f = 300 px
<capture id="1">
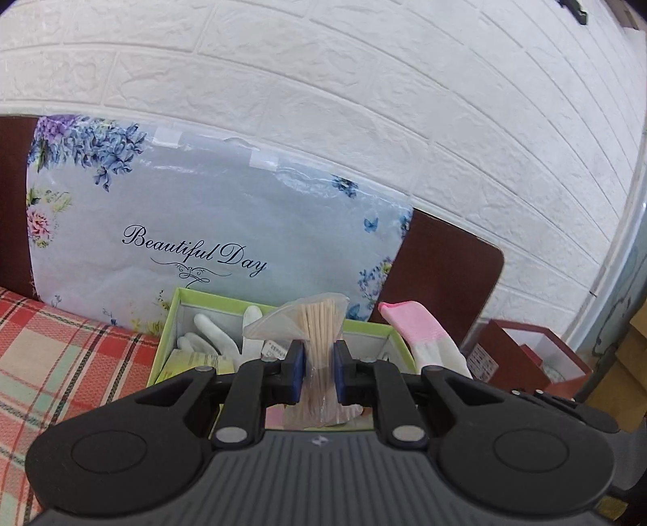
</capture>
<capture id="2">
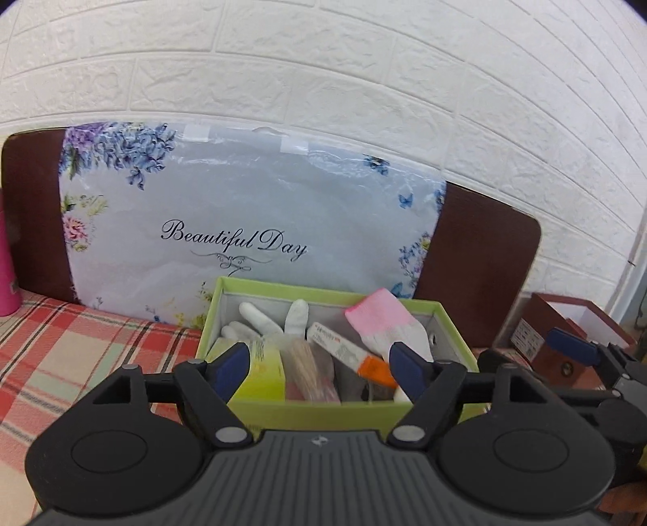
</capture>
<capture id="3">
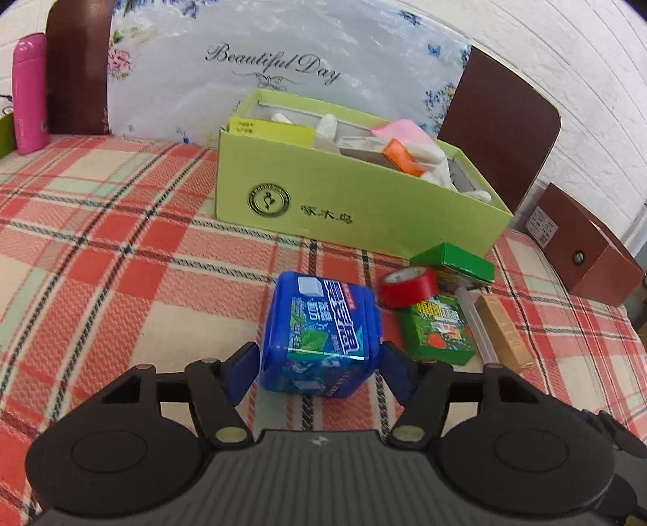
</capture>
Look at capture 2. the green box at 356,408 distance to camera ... 21 centimeters
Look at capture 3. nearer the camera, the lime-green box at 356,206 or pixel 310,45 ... the lime-green box at 356,206
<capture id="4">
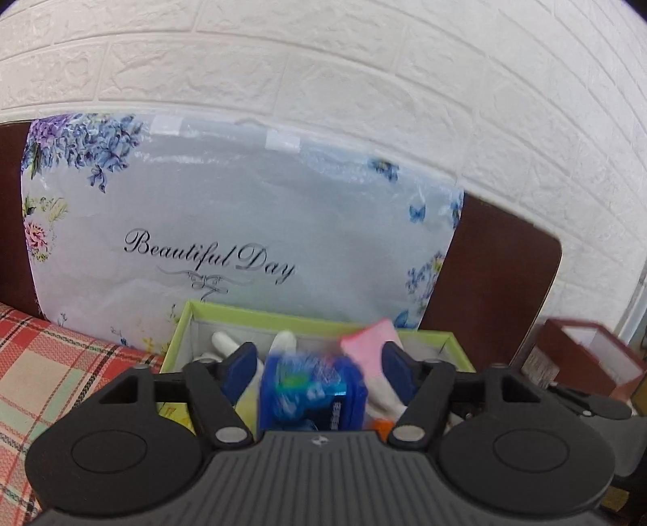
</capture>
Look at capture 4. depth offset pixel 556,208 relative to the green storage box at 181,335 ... 9 centimeters
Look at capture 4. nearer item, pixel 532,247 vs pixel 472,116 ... pixel 472,116
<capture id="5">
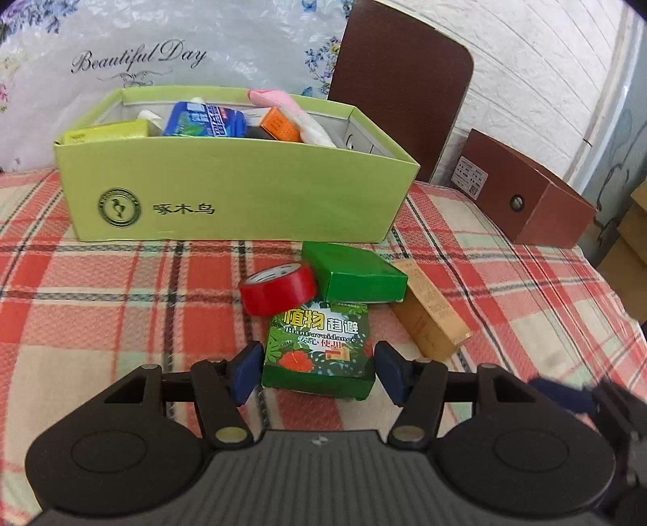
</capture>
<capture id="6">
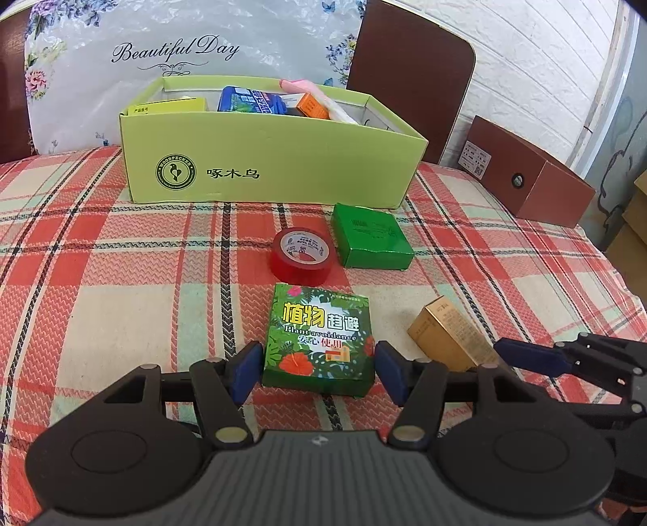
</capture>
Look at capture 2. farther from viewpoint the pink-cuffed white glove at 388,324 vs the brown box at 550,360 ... the brown box
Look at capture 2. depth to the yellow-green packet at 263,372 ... 21 centimeters
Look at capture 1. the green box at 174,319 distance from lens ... 27 centimeters
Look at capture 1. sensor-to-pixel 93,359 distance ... 27 centimeters
